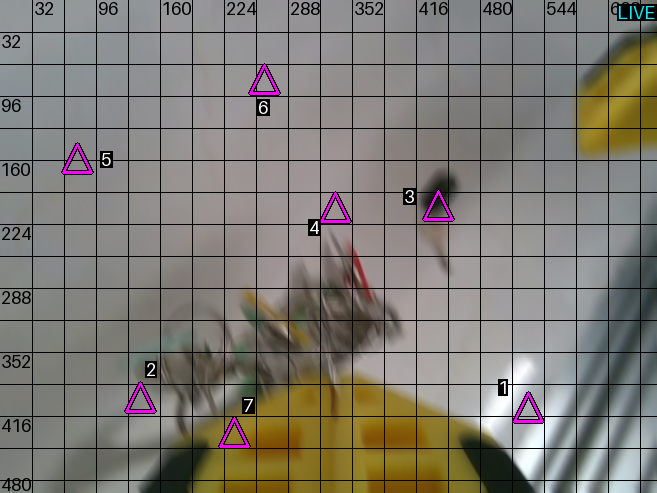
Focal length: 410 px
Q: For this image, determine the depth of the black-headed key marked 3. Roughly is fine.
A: roughly 365 mm
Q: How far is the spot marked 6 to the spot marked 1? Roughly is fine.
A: roughly 377 mm
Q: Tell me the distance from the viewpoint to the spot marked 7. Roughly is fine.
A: roughly 67 mm
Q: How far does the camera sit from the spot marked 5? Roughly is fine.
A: roughly 346 mm
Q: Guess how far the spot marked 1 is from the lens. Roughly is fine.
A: roughly 312 mm
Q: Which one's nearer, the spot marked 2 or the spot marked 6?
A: the spot marked 2
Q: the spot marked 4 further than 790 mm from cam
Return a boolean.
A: false
